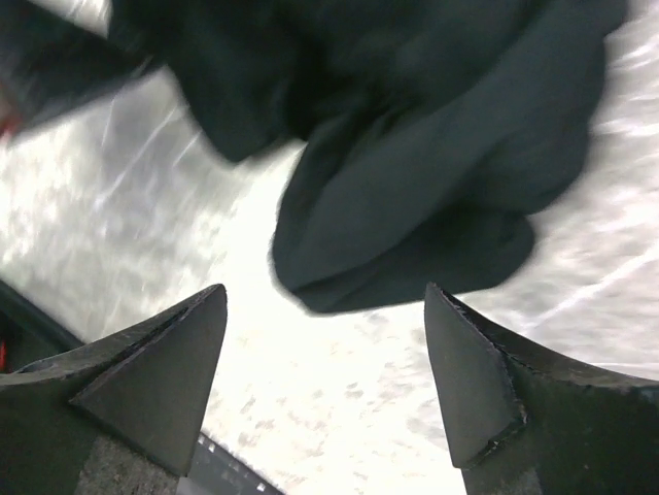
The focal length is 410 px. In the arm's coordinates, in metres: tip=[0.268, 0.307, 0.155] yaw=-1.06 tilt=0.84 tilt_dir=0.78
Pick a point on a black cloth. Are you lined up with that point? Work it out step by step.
Black cloth: at (443, 112)
Going straight down, the gripper lands at: (384, 261)
Error right in the image ~ 0.039 m
Error up in the image ~ 0.073 m
Image right, in the arm's axes = (cos(yaw), sin(yaw)) = (cos(-1.06), sin(-1.06)) = (0.489, -0.872)
Image up, in the arm's axes = (-sin(yaw), cos(yaw)) = (0.872, 0.489)
Move = error right * image right + error up * image up = 0.039 * (0.489, -0.872) + 0.073 * (0.872, 0.489) = (0.083, 0.002) m
Goal = tip + move = (0.268, 0.307) + (0.083, 0.002) = (0.351, 0.309) m
Distance to move = sqrt(0.083**2 + 0.002**2) = 0.083 m
Lined up (within 0.02 m)? 0.083 >= 0.02, so no
